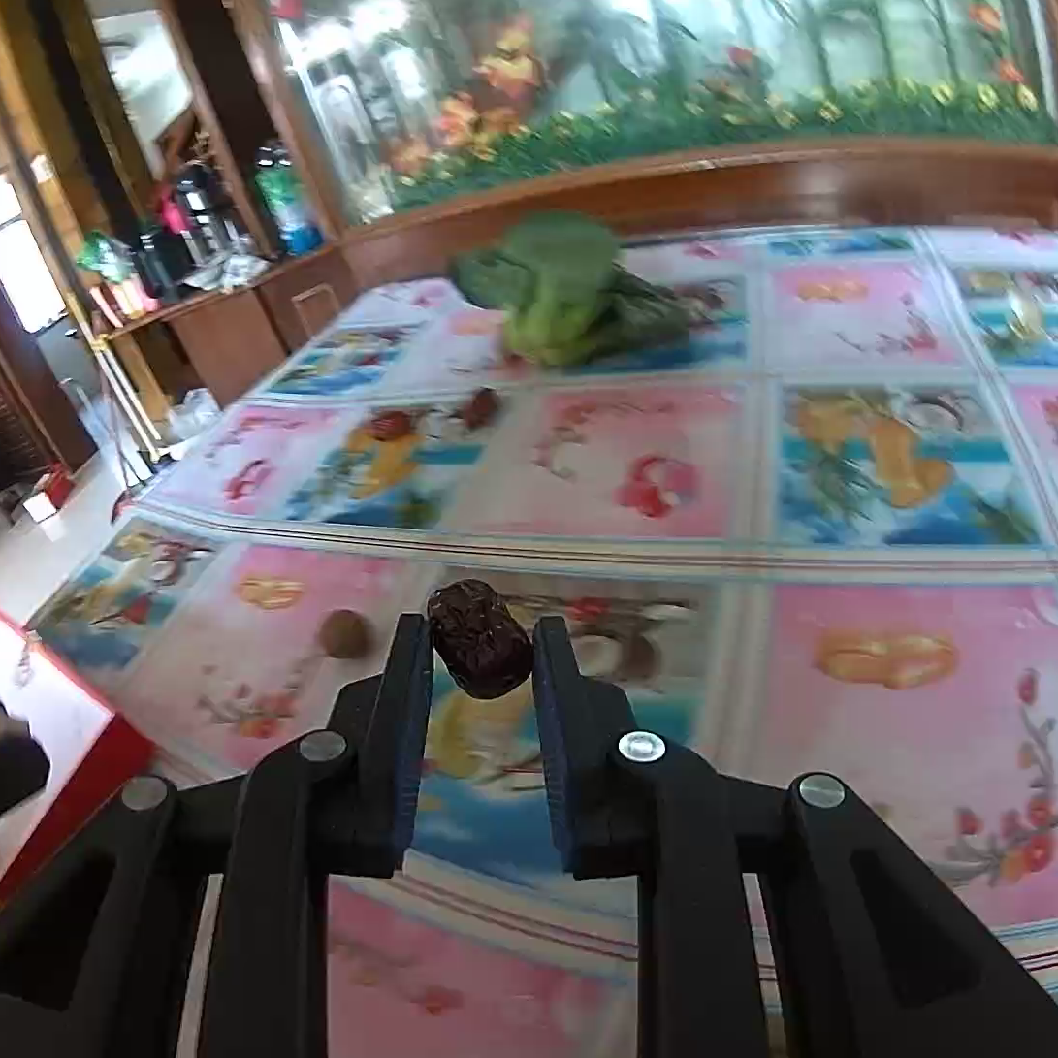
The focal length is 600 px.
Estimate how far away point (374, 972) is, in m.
0.132
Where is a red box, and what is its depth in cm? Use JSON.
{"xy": [86, 710], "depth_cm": 24.5}
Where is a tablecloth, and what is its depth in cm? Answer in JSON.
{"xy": [857, 695], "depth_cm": 15.6}
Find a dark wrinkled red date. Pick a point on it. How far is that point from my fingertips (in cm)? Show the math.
Where the fingertips would meet: at (486, 642), depth ≈ 12.9 cm
Dark wrinkled red date: at (479, 637), depth ≈ 11.3 cm
Forward = object depth - fingertip depth = 11.3 - 12.9 = -1.6 cm
Right of the fingertips ≈ -0.1 cm
Down from the fingertips ≈ -0.6 cm
Straight-line distance = √(forward² + right² + down²) = √((-1.6)² + (-0.1)² + (-0.6)²) = 1.7 cm
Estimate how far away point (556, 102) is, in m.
1.070
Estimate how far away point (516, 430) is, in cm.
34.9
